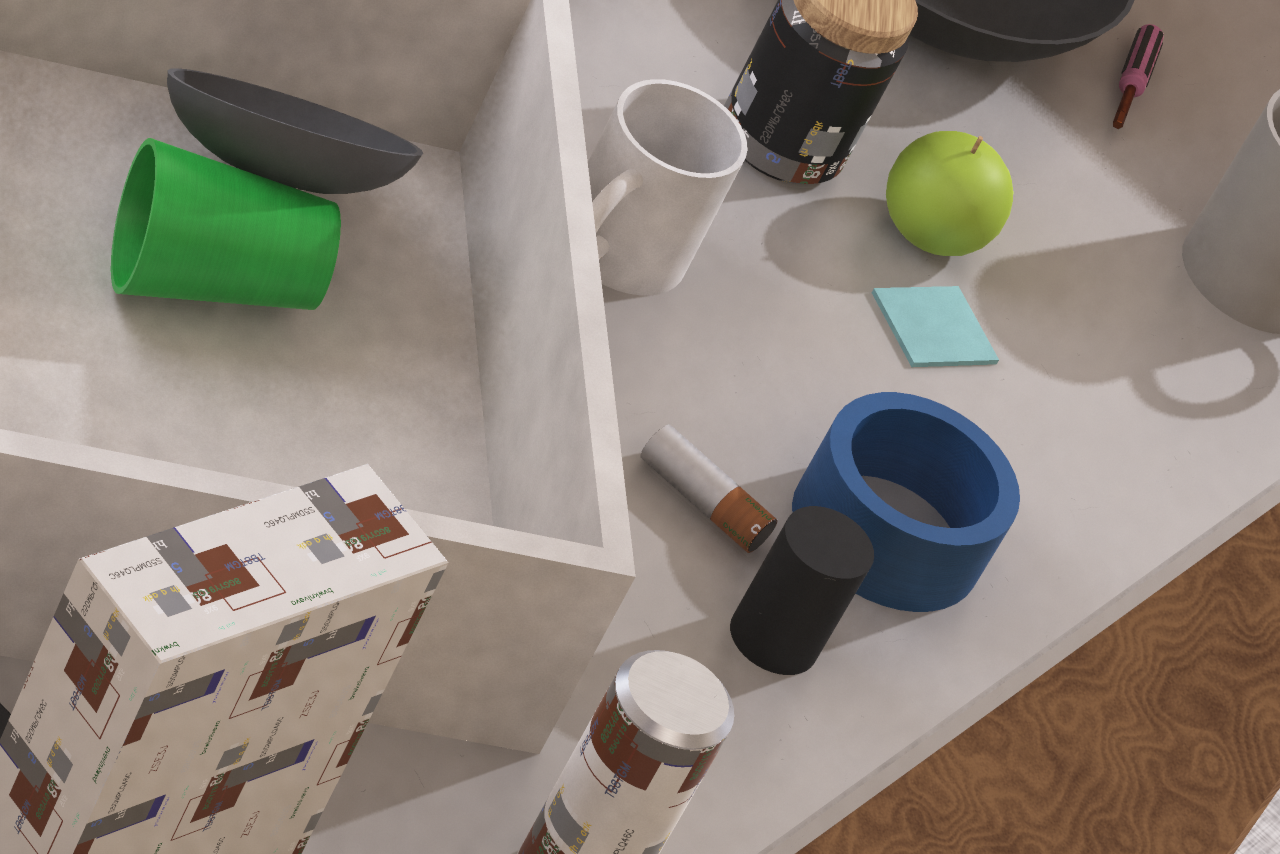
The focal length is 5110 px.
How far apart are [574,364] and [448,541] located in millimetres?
152

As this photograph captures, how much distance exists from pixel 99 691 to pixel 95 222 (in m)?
0.485

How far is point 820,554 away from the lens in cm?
231.6

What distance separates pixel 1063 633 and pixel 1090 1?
0.461m

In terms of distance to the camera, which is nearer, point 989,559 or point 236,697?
point 236,697

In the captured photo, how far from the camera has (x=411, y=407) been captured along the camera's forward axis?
238.3cm

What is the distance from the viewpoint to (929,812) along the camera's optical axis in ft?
11.080

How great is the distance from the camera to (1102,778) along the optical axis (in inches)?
128.83

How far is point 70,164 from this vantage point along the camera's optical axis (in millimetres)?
2413

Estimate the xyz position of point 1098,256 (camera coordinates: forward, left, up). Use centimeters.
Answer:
(266.0, -23.9, 8.9)

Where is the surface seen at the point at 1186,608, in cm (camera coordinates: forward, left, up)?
(317.8, -34.0, -11.3)

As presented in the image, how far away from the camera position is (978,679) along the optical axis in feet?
7.876

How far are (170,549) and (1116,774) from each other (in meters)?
1.403

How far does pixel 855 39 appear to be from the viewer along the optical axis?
253.7cm

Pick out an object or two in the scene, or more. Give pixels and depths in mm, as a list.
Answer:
- tile [935, 326]: 2565 mm
- battery [708, 488]: 2397 mm

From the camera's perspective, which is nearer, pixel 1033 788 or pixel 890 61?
pixel 890 61

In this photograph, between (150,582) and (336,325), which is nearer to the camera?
(150,582)

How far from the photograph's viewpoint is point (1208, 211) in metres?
2.666
